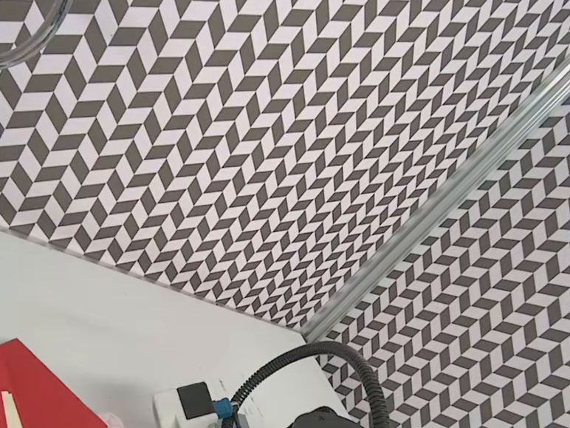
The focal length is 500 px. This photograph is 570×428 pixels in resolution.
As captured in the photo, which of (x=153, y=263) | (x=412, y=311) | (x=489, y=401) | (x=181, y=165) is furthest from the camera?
(x=412, y=311)

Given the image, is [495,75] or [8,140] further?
[495,75]

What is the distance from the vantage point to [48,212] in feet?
1.833

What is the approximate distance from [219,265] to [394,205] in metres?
0.317

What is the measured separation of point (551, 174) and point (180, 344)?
611 mm

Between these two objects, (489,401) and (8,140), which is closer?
(8,140)

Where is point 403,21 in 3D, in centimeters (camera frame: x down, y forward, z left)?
(-20.7, 67.4, -13.3)

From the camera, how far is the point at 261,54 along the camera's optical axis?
1.952ft

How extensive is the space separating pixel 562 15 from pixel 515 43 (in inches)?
2.80

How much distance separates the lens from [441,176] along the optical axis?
90.1 cm

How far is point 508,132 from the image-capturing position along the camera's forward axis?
2.931 feet

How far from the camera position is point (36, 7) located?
17.64 inches

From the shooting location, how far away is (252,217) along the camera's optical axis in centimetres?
73.9

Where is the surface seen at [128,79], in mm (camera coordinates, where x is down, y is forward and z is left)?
(-129, 531, 165)

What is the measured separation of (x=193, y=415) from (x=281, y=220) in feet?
1.448

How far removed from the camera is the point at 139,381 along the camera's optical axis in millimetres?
515

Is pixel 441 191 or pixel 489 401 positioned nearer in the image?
pixel 489 401

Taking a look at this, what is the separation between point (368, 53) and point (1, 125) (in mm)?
437

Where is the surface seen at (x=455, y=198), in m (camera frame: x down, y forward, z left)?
(-0.014, 0.915, -0.276)

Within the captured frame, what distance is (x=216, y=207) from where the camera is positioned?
2.275ft

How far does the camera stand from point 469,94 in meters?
0.817

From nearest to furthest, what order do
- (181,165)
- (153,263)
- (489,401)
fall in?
(181,165) → (153,263) → (489,401)

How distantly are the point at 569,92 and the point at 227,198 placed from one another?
54.7 cm
